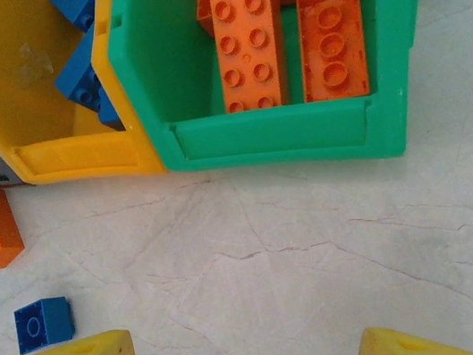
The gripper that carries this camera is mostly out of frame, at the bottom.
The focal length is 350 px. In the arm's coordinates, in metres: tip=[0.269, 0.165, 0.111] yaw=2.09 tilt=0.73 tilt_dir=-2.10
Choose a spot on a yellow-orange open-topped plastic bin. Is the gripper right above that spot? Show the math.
Yellow-orange open-topped plastic bin: at (18, 43)
Where the gripper would land: (322, 308)
Offset right in the picture ≈ -0.183 m
Offset up in the picture ≈ 0.172 m
Picture right, in the arm's axes = (cos(yaw), sin(yaw)) = (cos(2.09), sin(2.09)) = (-0.496, 0.868)
Picture up, in the arm's axes = (-sin(yaw), cos(yaw)) = (-0.868, -0.496)
Move = offset right * picture right + offset up * picture up = -0.183 * (-0.496, 0.868) + 0.172 * (-0.868, -0.496) = (-0.059, -0.244) m
Goal = tip + move = (0.269, 0.165) + (-0.059, -0.244) = (0.210, -0.079) m
Length of the move = sqrt((-0.059)^2 + (-0.244)^2) = 0.251 m
Lined up (within 0.02 m)? 0.251 >= 0.02, so no
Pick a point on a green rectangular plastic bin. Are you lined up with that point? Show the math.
Green rectangular plastic bin: at (161, 52)
Where the gripper would land: (322, 308)
Offset right in the picture ≈ -0.063 m
Offset up in the picture ≈ 0.131 m
Picture right, in the arm's axes = (cos(yaw), sin(yaw)) = (cos(2.09), sin(2.09)) = (-0.496, 0.868)
Picture up, in the arm's axes = (-sin(yaw), cos(yaw)) = (-0.868, -0.496)
Move = offset right * picture right + offset up * picture up = -0.063 * (-0.496, 0.868) + 0.131 * (-0.868, -0.496) = (-0.082, -0.120) m
Goal = tip + move = (0.269, 0.165) + (-0.082, -0.120) = (0.187, 0.045) m
Length of the move = sqrt((-0.082)^2 + (-0.120)^2) = 0.145 m
Lined up (within 0.02 m)? 0.145 >= 0.02, so no
